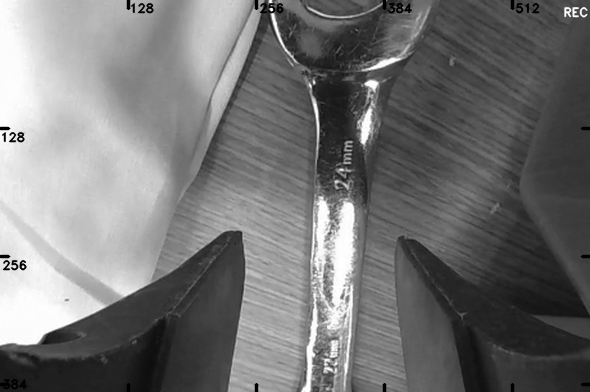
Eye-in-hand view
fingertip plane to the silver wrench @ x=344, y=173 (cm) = 2.4
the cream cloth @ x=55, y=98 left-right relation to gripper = left
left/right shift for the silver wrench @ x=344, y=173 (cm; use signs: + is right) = 0.8
